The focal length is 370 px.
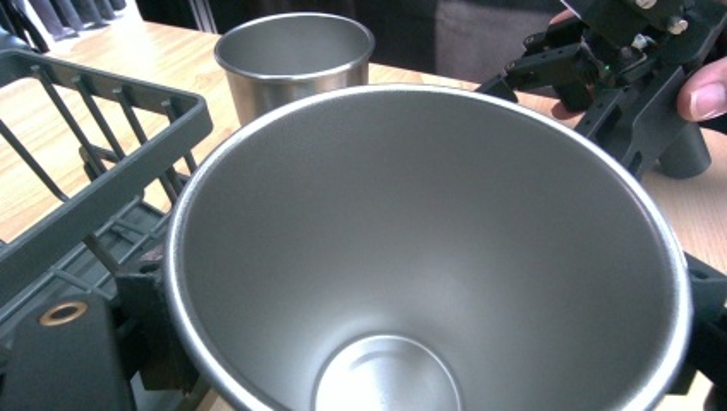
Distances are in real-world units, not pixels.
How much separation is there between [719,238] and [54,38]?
2.46 metres

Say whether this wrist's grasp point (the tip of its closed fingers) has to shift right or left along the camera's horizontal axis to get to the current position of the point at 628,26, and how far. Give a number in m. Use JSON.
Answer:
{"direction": "right", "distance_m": 0.110}

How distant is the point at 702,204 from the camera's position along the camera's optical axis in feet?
0.72

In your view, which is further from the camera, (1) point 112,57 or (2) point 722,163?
(1) point 112,57

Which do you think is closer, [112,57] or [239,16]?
[112,57]

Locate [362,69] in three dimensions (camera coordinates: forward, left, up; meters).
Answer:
(0.178, 0.001, 0.065)

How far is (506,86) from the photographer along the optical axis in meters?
0.24

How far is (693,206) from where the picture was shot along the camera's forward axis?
0.717 feet

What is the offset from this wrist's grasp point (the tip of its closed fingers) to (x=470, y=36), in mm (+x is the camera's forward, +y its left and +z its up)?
(957, -299, 497)

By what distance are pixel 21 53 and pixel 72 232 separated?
0.10 meters

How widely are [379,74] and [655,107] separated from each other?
20.7 centimetres

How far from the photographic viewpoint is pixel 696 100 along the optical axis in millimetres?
154

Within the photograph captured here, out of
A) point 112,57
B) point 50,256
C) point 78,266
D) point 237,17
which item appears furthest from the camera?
point 237,17

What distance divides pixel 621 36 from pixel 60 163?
339 millimetres

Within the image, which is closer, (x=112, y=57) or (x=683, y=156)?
(x=683, y=156)

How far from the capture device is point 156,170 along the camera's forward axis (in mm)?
99

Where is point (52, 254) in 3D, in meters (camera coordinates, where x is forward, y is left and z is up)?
(0.081, 0.068, -0.011)

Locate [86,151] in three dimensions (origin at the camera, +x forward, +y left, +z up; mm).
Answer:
(156, 117, 23)

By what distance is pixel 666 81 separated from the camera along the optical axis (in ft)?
0.52

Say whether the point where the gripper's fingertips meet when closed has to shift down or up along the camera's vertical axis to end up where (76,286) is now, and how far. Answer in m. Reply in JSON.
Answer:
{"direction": "down", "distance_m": 0.022}

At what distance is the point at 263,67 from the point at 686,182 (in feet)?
0.89

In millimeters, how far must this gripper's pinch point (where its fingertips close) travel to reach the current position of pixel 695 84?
149

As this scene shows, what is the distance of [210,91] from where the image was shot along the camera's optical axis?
0.32m

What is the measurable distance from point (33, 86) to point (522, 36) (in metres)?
1.06

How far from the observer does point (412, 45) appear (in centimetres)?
116.0

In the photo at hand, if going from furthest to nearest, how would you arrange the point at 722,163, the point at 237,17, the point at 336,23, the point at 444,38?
the point at 237,17, the point at 444,38, the point at 722,163, the point at 336,23

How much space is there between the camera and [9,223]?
21.5cm
